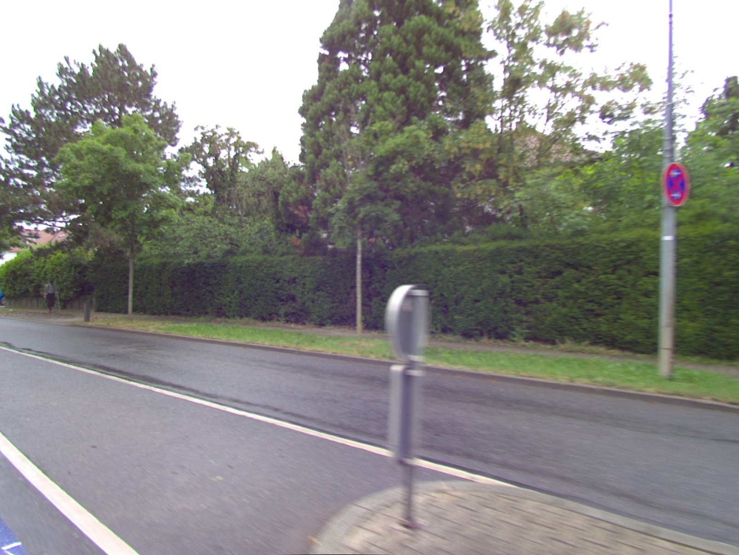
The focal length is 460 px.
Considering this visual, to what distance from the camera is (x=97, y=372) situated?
45.0 feet

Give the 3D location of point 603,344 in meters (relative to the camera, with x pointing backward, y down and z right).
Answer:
(-9.61, 1.30, 4.68)

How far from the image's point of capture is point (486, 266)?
10.8 m

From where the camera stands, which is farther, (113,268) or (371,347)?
(113,268)

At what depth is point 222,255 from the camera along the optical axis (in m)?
15.7

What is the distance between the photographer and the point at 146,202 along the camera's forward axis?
16.1 meters

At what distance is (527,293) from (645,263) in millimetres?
2468

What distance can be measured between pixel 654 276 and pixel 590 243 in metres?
1.29

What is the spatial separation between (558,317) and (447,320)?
256 centimetres

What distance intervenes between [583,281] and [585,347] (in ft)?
4.69

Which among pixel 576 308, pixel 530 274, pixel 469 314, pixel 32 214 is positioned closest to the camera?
pixel 576 308

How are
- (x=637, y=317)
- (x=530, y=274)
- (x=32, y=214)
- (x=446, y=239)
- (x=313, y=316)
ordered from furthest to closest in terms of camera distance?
1. (x=32, y=214)
2. (x=313, y=316)
3. (x=446, y=239)
4. (x=530, y=274)
5. (x=637, y=317)

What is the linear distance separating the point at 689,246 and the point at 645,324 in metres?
1.55

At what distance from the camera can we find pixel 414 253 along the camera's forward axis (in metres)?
11.8

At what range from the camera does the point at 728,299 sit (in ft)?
27.2

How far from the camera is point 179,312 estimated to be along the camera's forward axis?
59.4ft

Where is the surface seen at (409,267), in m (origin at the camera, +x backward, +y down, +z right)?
(-11.95, -0.25, 1.02)

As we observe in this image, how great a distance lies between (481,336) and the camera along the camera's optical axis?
1092 cm

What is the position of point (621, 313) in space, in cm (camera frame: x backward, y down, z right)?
(-933, 68, 490)

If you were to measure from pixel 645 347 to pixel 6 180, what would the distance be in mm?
24995

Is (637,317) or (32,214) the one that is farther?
(32,214)

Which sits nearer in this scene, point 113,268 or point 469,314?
point 469,314

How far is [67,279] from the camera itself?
2464cm
